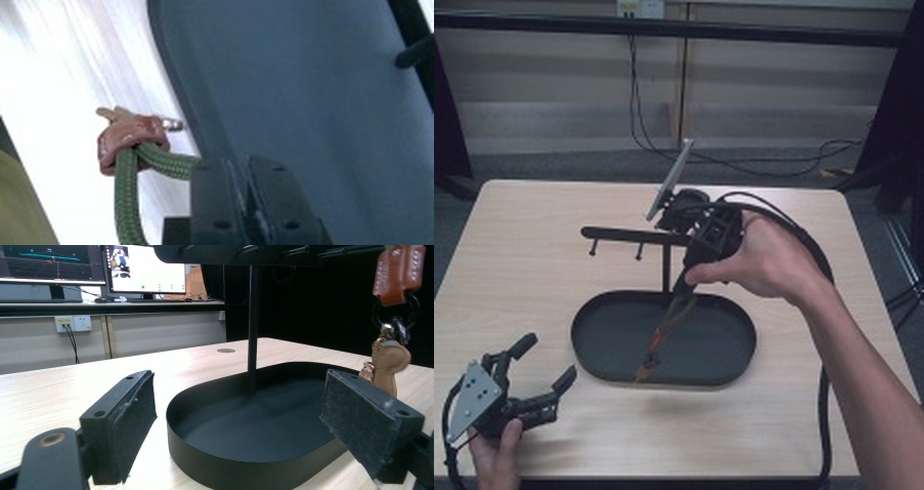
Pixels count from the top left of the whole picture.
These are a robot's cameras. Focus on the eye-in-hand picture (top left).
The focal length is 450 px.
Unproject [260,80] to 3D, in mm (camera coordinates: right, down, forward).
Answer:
(29, -28, 311)

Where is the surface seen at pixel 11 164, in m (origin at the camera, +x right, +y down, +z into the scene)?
(-0.185, 0.038, 0.396)

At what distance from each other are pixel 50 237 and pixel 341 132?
25.3 centimetres

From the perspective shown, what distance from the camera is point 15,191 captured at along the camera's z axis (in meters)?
0.380

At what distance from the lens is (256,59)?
311mm

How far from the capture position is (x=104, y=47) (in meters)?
0.322

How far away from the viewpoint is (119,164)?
0.517 feet

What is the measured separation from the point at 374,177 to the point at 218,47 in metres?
0.136

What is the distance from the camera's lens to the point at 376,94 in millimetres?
302

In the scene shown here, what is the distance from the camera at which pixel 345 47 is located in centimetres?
30.4

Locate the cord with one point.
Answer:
(127, 202)

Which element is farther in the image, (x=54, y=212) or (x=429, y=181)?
(x=54, y=212)

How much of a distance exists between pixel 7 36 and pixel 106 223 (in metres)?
0.155

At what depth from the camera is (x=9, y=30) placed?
0.329 meters

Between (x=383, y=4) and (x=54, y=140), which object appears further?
(x=54, y=140)

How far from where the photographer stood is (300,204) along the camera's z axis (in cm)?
8.5

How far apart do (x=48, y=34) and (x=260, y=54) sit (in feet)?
0.498

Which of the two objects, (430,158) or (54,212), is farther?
(54,212)
